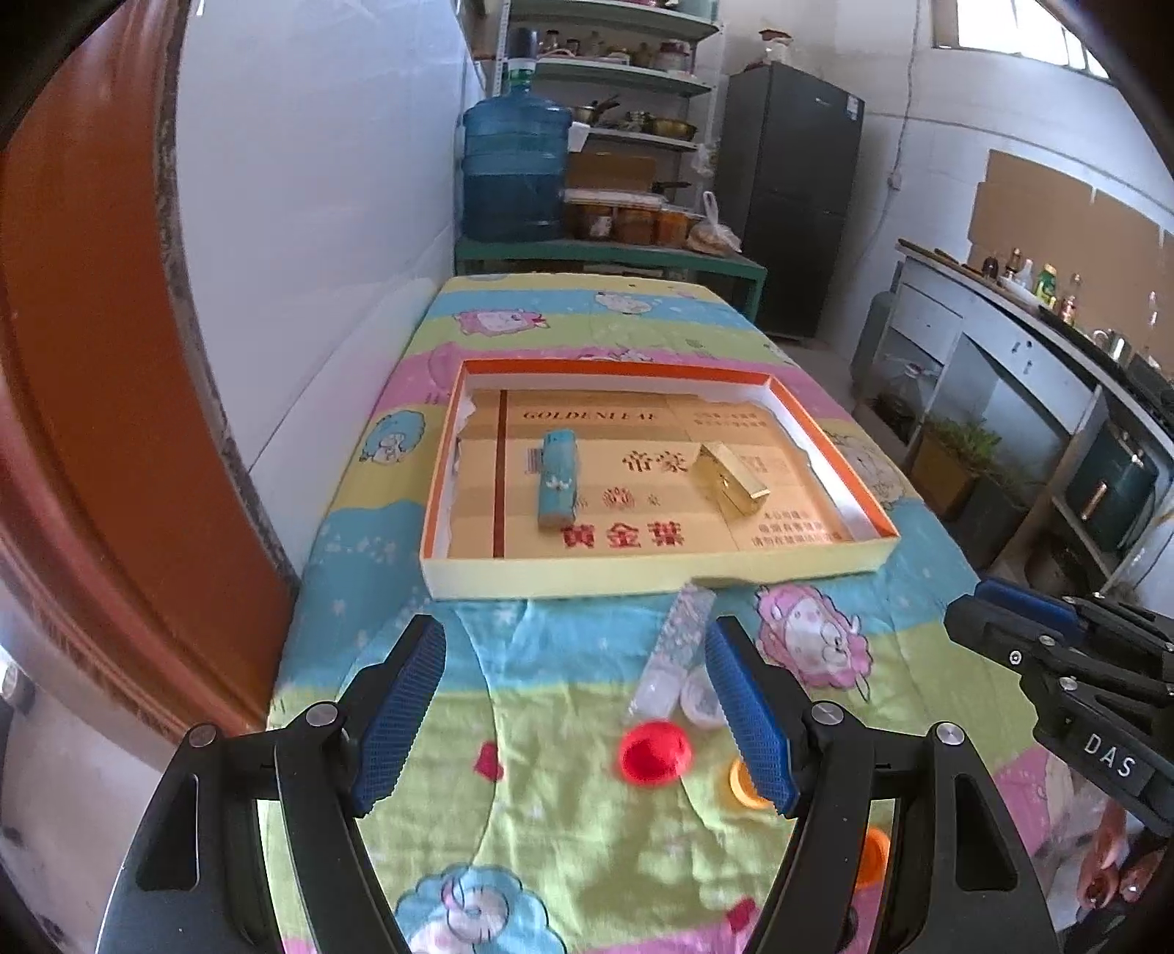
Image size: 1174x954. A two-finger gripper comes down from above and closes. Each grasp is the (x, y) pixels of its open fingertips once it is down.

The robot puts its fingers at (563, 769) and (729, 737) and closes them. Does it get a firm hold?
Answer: Yes

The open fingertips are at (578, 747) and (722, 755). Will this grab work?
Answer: Yes

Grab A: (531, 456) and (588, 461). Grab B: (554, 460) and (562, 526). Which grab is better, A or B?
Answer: A

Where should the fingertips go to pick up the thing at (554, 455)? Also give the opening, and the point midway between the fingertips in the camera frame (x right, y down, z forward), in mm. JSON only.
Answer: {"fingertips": [[526, 481], [590, 485]], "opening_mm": 43, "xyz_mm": [-14, -13, 304]}

